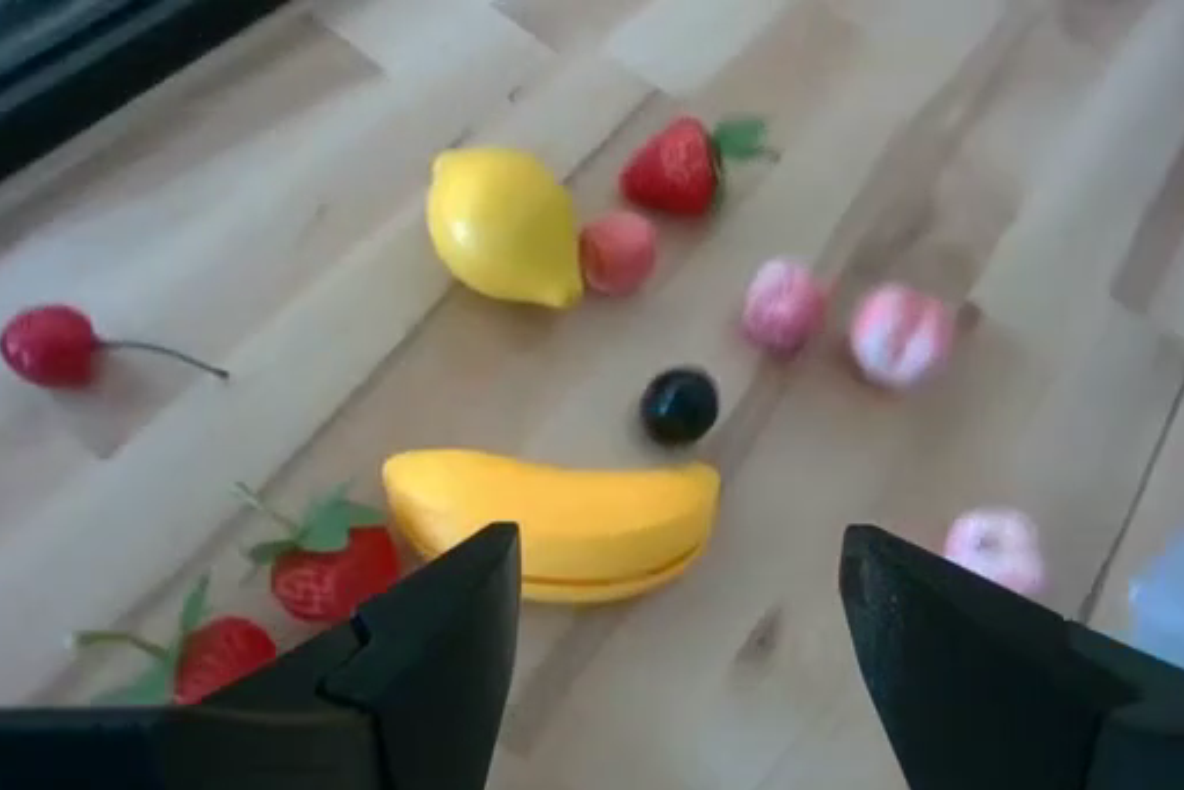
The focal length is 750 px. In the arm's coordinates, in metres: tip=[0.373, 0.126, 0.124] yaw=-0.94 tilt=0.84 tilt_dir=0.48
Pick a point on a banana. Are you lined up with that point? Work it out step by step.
Banana: at (617, 524)
Where the gripper would land if lowered straight down: (584, 676)
Offset right in the image ≈ 0.004 m
Offset up in the image ≈ 0.034 m
Image right, in the arm's axes = (cos(yaw), sin(yaw)) = (cos(-0.94), sin(-0.94)) = (0.590, -0.808)
Image up, in the arm's axes = (-sin(yaw), cos(yaw)) = (0.808, 0.590)
Move = offset right × image right + offset up × image up = 0.004 × (0.590, -0.808) + 0.034 × (0.808, 0.590) = (0.030, 0.017) m
Goal = tip + move = (0.373, 0.126) + (0.030, 0.017) = (0.403, 0.143) m
Length of the move = √(0.030² + 0.017²) = 0.034 m
Lined up (within 0.02 m)? 0.034 ≥ 0.02, so no
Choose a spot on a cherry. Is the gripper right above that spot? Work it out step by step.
Cherry: at (49, 344)
Where the gripper would land if lowered straight down: (584, 676)
Offset right in the image ≈ -0.152 m
Offset up in the image ≈ 0.079 m
Image right, in the arm's axes = (cos(yaw), sin(yaw)) = (cos(-0.94), sin(-0.94)) = (0.590, -0.808)
Image up, in the arm's axes = (-sin(yaw), cos(yaw)) = (0.808, 0.590)
Move = offset right × image right + offset up × image up = -0.152 × (0.590, -0.808) + 0.079 × (0.808, 0.590) = (-0.026, 0.169) m
Goal = tip + move = (0.373, 0.126) + (-0.026, 0.169) = (0.347, 0.295) m
Length of the move = √((-0.026)² + 0.169²) = 0.171 m
Lined up (within 0.02 m)? 0.171 ≥ 0.02, so no
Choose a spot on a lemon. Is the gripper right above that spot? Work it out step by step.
Lemon: at (503, 223)
Where the gripper would land if lowered straight down: (584, 676)
Offset right in the image ≈ -0.032 m
Offset up in the image ≈ 0.120 m
Image right, in the arm's axes = (cos(yaw), sin(yaw)) = (cos(-0.94), sin(-0.94)) = (0.590, -0.808)
Image up, in the arm's axes = (-sin(yaw), cos(yaw)) = (0.808, 0.590)
Move = offset right × image right + offset up × image up = -0.032 × (0.590, -0.808) + 0.120 × (0.808, 0.590) = (0.078, 0.097) m
Goal = tip + move = (0.373, 0.126) + (0.078, 0.097) = (0.451, 0.223) m
Length of the move = √(0.078² + 0.097²) = 0.124 m
Lined up (within 0.02 m)? 0.124 ≥ 0.02, so no
